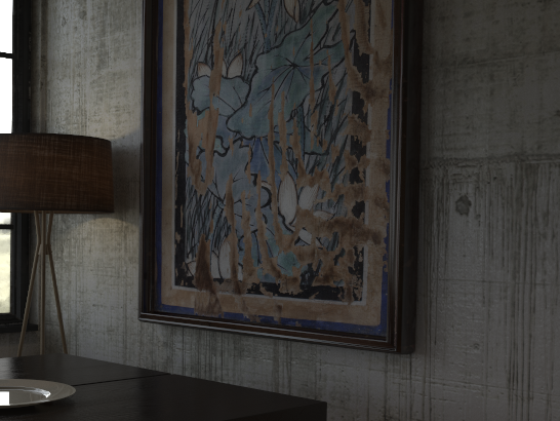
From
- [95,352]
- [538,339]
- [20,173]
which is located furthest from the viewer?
[95,352]

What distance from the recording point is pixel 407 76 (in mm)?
3635

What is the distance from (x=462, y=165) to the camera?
3583 millimetres

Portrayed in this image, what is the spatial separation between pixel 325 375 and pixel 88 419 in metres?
1.53

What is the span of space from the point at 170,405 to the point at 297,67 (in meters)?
1.76

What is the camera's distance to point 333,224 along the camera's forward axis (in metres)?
3.92

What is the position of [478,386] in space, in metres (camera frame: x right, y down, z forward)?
(0.75, 0.67, 3.50)

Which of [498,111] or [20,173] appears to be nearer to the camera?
[498,111]

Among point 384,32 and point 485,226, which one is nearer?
point 485,226

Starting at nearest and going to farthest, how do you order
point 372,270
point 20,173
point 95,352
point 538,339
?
point 538,339, point 372,270, point 20,173, point 95,352

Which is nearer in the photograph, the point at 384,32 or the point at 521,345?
the point at 521,345

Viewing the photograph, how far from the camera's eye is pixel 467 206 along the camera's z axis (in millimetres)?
3562

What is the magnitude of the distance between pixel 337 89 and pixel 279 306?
99 cm

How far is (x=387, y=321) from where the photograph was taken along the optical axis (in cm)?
362

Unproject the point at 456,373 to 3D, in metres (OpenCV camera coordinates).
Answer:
(0.69, 0.63, 3.56)

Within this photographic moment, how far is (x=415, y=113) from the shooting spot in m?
3.67

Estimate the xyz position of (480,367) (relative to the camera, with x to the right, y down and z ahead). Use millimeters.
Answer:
(761, 596, 3496)

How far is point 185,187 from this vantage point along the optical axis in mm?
4568

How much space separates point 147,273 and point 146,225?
0.25m

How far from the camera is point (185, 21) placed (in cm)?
461

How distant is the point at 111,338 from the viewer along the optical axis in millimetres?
5045

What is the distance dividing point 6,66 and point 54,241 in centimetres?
110

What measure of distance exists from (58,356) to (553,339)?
6.94 ft
